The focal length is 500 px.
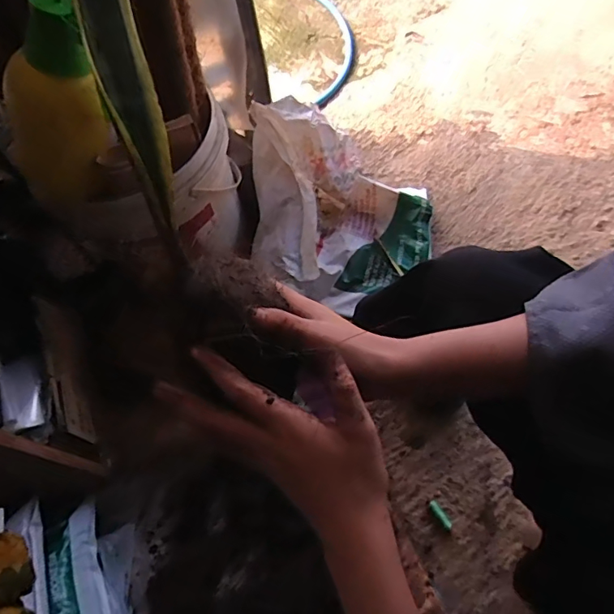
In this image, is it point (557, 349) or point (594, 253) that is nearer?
point (557, 349)

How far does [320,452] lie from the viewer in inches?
12.11

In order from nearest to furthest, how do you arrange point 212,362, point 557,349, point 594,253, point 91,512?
1. point 212,362
2. point 557,349
3. point 91,512
4. point 594,253

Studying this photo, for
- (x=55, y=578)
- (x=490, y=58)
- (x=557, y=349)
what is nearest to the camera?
(x=557, y=349)

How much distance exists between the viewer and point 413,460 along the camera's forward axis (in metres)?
0.852

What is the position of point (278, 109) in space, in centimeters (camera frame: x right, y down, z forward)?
(-5.3, -39.1, 97.0)

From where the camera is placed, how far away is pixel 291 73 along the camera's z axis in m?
1.304

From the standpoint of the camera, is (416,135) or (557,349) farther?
(416,135)

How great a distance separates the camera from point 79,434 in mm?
827

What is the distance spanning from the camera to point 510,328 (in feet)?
1.229

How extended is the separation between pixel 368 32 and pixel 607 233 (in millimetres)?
829

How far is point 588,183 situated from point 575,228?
137 mm

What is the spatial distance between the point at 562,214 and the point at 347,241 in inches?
19.39

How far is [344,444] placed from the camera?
30.4 centimetres

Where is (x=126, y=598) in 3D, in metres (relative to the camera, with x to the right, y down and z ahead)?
(-0.269, 0.440, 0.789)

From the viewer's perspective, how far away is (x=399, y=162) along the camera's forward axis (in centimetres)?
114.6

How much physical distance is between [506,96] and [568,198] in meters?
0.330

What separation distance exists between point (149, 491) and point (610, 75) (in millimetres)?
1445

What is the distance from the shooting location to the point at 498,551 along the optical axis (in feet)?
2.596

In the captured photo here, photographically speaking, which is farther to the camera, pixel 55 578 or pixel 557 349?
pixel 55 578

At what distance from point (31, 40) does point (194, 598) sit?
778 millimetres

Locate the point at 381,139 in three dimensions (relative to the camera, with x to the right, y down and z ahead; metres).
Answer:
(0.185, -0.410, 1.187)

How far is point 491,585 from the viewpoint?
0.788m
